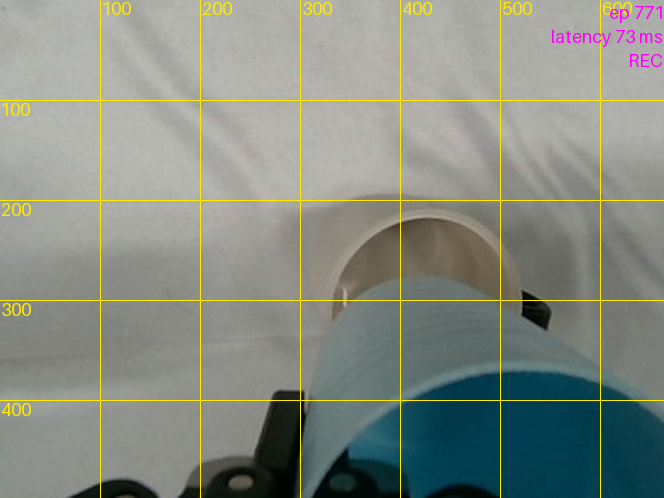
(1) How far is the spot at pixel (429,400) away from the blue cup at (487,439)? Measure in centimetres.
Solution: 1.9 centimeters
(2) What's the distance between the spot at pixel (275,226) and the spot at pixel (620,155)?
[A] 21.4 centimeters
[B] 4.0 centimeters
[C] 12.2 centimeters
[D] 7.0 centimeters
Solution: A
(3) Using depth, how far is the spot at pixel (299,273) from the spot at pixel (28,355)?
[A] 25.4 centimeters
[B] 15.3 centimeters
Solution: B
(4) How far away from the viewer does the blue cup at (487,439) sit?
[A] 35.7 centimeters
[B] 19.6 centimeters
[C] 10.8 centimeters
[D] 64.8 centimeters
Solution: B
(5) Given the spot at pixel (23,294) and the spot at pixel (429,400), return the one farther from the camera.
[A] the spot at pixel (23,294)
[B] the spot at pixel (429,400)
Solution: A
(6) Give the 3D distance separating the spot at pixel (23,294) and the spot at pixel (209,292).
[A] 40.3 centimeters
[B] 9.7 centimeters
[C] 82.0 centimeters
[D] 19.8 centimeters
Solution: B
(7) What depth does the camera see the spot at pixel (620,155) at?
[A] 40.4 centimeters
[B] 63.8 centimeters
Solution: A
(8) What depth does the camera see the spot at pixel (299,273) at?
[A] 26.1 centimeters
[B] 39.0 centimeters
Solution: B
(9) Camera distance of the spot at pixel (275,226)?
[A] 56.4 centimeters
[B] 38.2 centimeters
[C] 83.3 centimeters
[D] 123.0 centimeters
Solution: B
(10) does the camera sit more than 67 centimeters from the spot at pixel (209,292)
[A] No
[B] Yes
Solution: A
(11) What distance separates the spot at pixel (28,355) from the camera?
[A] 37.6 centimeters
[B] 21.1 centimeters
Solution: A
